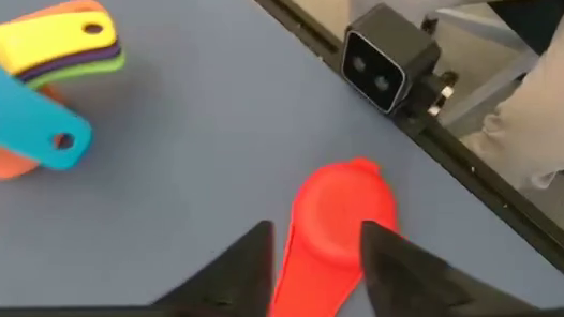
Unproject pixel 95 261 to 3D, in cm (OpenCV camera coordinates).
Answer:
(-11.5, 6.4, 21.2)

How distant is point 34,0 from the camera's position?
295 mm

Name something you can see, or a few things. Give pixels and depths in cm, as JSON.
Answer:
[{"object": "red cup", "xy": [345, 210], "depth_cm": 18.8}]

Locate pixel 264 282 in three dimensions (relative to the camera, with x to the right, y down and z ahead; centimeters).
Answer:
(-0.4, 3.0, 8.4)

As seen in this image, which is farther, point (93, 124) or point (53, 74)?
point (93, 124)

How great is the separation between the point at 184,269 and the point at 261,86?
128mm

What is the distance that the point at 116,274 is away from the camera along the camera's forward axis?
0.21 m

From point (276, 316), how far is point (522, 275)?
0.13 metres

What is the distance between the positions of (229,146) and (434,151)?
4.97 inches

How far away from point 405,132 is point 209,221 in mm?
132

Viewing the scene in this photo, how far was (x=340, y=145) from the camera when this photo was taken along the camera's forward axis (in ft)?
0.71

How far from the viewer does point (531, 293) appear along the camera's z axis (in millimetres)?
175

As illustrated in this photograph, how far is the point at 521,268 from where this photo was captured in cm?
18.0

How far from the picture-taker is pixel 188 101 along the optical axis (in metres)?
0.24

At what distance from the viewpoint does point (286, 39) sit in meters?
0.25

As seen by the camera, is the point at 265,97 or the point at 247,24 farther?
the point at 247,24

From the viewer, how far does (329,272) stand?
0.615 ft

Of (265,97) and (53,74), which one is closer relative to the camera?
(53,74)
